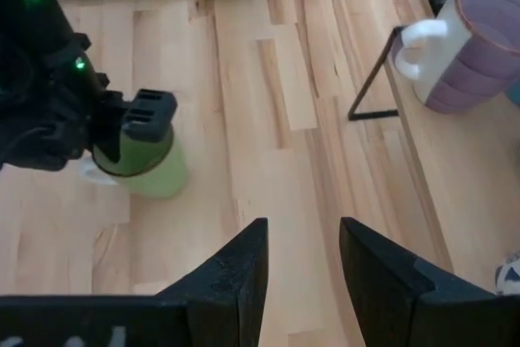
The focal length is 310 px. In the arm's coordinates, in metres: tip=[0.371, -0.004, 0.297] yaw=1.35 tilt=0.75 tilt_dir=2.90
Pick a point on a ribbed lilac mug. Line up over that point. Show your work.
Ribbed lilac mug: pixel (495, 37)
Where the gripper would land: (280, 282)
Gap right in the image: about 0.160 m
Gap up in the image: about 0.166 m
Image right, in the arm's axes = (cos(yaw), sin(yaw)) = (cos(1.35), sin(1.35)) = (0.219, 0.976)
Image up, in the arm's axes = (-sin(yaw), cos(yaw)) = (-0.976, 0.219)
Move = gap right * image right + gap up * image up = 0.160 * (0.219, 0.976) + 0.166 * (-0.976, 0.219) = (-0.127, 0.193) m
New position = tip + move = (0.371, -0.004) + (-0.127, 0.193) = (0.244, 0.189) m
Distance to move = sqrt((-0.127)^2 + 0.193^2) = 0.231 m
Already lined up (within 0.02 m)? 0.231 >= 0.02, so no
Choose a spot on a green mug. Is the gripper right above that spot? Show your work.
Green mug: pixel (150, 172)
Where the gripper would land: (280, 282)
Gap right in the image: about -0.141 m
Gap up in the image: about 0.104 m
Image right, in the arm's axes = (cos(yaw), sin(yaw)) = (cos(1.35), sin(1.35)) = (0.219, 0.976)
Image up, in the arm's axes = (-sin(yaw), cos(yaw)) = (-0.976, 0.219)
Move = gap right * image right + gap up * image up = -0.141 * (0.219, 0.976) + 0.104 * (-0.976, 0.219) = (-0.132, -0.115) m
New position = tip + move = (0.371, -0.004) + (-0.132, -0.115) = (0.239, -0.119) m
Distance to move = sqrt((-0.132)^2 + (-0.115)^2) = 0.175 m
Lined up (within 0.02 m)? 0.175 >= 0.02, so no
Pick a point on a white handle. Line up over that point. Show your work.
White handle: pixel (429, 28)
Where the gripper would land: (280, 282)
Gap right in the image: about 0.109 m
Gap up in the image: about 0.174 m
Image right, in the arm's axes = (cos(yaw), sin(yaw)) = (cos(1.35), sin(1.35)) = (0.219, 0.976)
Image up, in the arm's axes = (-sin(yaw), cos(yaw)) = (-0.976, 0.219)
Move = gap right * image right + gap up * image up = 0.109 * (0.219, 0.976) + 0.174 * (-0.976, 0.219) = (-0.146, 0.144) m
New position = tip + move = (0.371, -0.004) + (-0.146, 0.144) = (0.225, 0.140) m
Distance to move = sqrt((-0.146)^2 + 0.144^2) = 0.205 m
Already lined up (within 0.02 m)? 0.205 >= 0.02, so no
